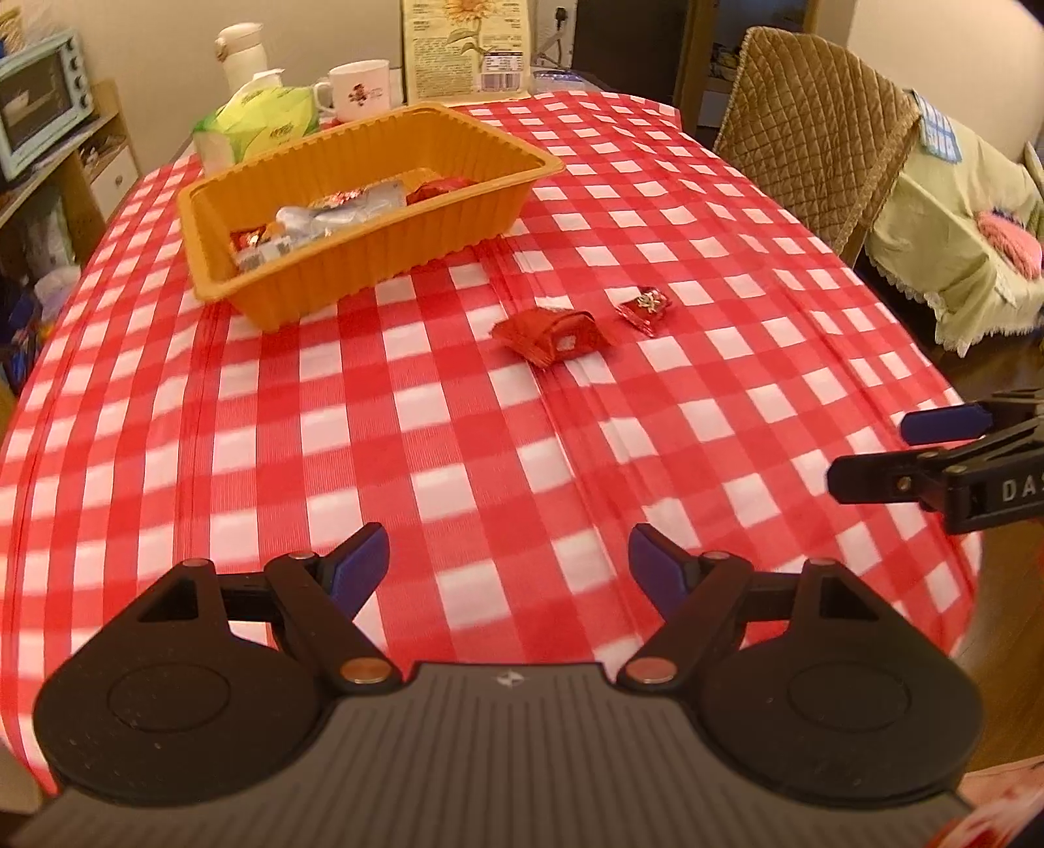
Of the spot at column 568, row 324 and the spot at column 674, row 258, the spot at column 568, row 324 is higher.
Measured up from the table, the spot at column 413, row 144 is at 30 millimetres.
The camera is 216 millimetres above the table.
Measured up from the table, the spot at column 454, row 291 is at 0 millimetres.
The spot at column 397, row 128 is 50 millimetres above the table.
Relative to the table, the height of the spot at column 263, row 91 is 93 millimetres.
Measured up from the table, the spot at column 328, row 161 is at 39 millimetres.
